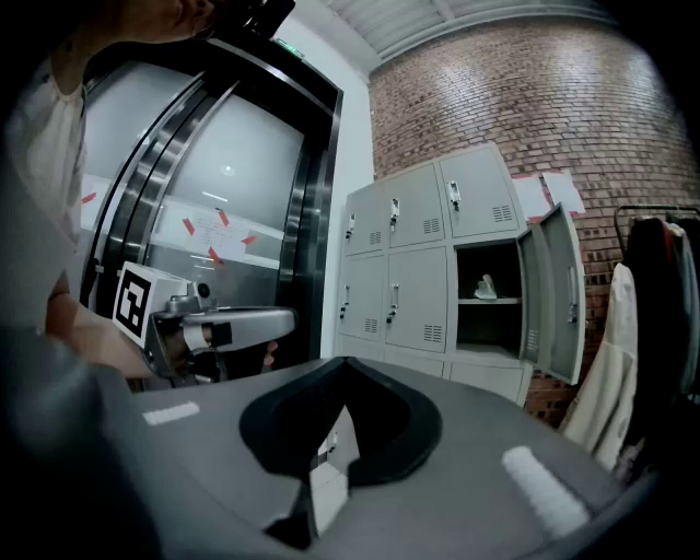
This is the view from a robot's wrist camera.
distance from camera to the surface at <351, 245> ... 942 mm
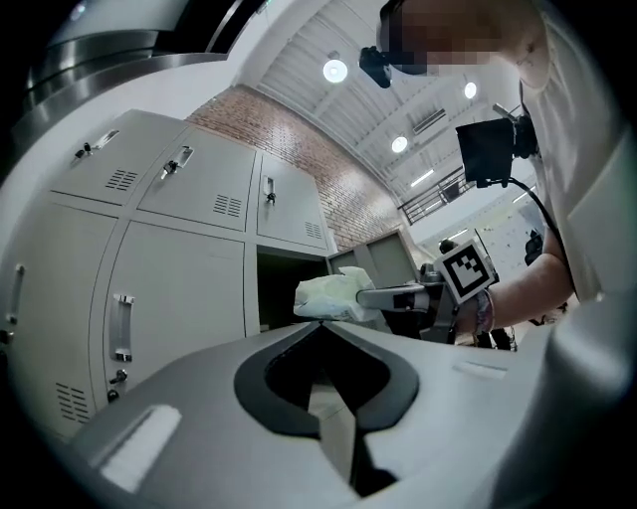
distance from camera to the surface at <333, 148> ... 3045 mm
